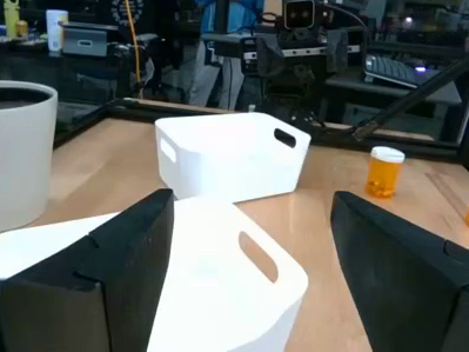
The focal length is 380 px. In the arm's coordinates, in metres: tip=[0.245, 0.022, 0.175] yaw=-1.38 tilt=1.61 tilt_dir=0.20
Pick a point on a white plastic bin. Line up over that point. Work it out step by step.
White plastic bin: at (226, 161)
Going straight down, the gripper lands: below the image
Error right in the image ≈ 0.006 m
Error up in the image ≈ 0.331 m
Image right, in the arm's axes = (cos(yaw), sin(yaw)) = (cos(-1.38), sin(-1.38)) = (0.190, -0.982)
Image up, in the arm's axes = (-sin(yaw), cos(yaw)) = (0.982, 0.190)
Move = error right * image right + error up * image up = 0.006 * (0.190, -0.982) + 0.331 * (0.982, 0.190) = (0.326, 0.057) m
New position = tip + move = (0.245, 0.022) + (0.326, 0.057) = (0.571, 0.079) m
Distance to move = sqrt(0.326^2 + 0.057^2) = 0.331 m
Lined up already (within 0.02 m)? 0.331 >= 0.02, so no
